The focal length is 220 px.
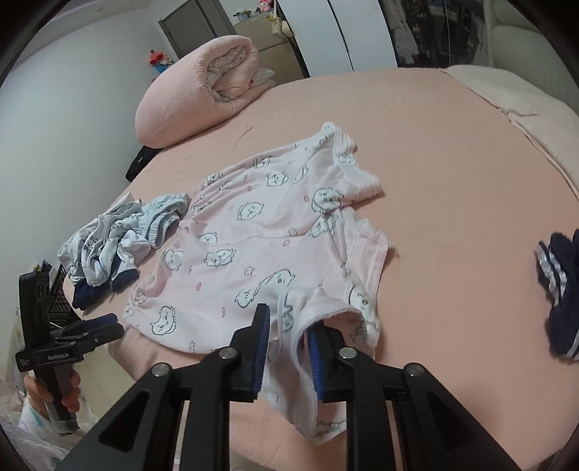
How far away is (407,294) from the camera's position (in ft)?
0.580

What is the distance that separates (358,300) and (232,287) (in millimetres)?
140

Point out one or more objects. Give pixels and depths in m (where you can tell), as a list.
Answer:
- rolled pink duvet (203, 91): 0.650 m
- navy striped garment (557, 286)

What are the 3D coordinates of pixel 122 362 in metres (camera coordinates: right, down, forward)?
(-0.241, 0.162, 0.228)

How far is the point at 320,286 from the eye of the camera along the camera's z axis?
18.7 cm

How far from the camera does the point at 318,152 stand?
12.86 inches

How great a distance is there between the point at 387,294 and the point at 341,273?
0.049 meters

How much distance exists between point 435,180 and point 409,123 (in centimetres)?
21.6

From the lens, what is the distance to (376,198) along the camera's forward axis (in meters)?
0.261

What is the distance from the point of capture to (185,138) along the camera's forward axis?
2.912 feet

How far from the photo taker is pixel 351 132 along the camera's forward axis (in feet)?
1.299

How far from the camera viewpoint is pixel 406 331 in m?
0.157

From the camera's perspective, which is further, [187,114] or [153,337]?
[187,114]

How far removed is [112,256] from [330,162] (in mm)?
438

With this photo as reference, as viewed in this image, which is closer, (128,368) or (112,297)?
(128,368)

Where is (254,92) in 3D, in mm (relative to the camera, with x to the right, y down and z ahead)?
(-173, -834, 941)

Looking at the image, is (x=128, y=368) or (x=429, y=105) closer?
(x=128, y=368)

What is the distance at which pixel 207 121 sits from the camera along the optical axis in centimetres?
79.9
